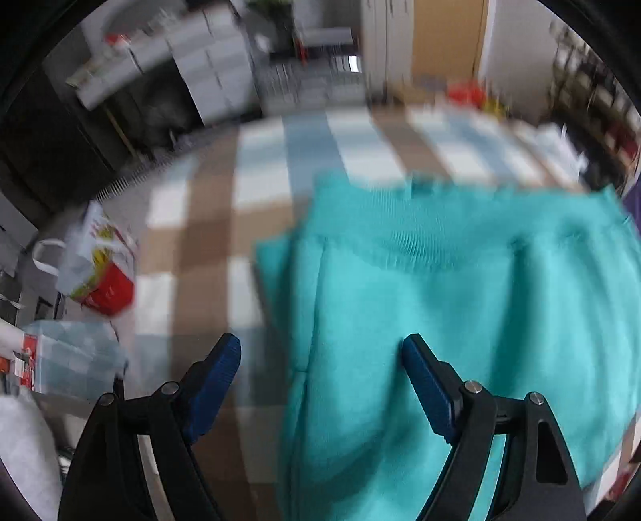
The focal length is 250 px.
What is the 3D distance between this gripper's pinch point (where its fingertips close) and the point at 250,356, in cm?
6.0

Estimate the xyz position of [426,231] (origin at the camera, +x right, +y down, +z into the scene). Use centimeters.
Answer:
(6.4, -2.6, 13.4)

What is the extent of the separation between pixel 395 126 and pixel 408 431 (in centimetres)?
32.5

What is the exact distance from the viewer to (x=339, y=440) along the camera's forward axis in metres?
0.093

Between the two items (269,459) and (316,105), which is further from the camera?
(316,105)

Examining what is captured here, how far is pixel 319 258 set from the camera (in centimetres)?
13.0

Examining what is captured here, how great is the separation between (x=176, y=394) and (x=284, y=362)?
94 mm

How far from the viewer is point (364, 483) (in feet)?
0.269

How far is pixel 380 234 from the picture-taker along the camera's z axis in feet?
0.445

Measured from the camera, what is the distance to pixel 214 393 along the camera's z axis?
80 mm

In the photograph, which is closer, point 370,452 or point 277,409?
point 370,452

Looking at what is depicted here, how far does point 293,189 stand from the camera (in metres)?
0.226

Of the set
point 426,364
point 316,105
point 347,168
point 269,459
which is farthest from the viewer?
point 316,105

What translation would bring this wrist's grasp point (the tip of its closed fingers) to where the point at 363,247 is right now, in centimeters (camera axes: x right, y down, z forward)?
(2.5, -5.0, 0.4)

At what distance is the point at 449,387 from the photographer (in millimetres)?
71

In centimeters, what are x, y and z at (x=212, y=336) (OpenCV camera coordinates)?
(-8.0, 4.7, 16.8)

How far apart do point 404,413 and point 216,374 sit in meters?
0.088

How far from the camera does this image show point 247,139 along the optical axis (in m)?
0.281

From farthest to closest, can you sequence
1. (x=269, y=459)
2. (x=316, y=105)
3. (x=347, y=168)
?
(x=316, y=105)
(x=347, y=168)
(x=269, y=459)

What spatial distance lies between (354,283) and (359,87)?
3.462 feet

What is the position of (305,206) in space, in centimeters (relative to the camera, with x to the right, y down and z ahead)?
(-1.2, -6.1, 21.4)

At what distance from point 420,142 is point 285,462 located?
32.9 cm

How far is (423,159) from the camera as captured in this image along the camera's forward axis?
234 mm

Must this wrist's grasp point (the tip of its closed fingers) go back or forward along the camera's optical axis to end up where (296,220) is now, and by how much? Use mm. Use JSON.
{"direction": "forward", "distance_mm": 77}

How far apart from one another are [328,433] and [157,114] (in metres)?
1.582

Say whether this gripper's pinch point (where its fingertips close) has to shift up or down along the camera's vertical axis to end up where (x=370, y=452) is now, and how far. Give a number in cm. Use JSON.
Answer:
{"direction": "down", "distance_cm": 4.8}
